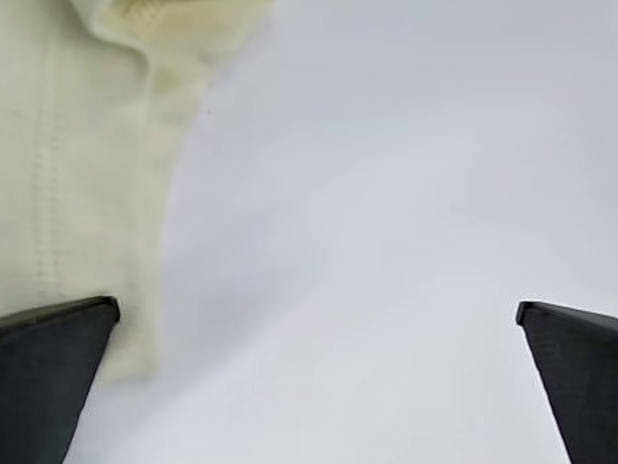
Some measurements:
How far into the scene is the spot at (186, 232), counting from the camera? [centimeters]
11.2 cm.
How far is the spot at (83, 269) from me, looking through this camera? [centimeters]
About 9.5 cm from the camera.
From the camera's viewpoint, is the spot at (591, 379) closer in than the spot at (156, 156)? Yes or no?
yes
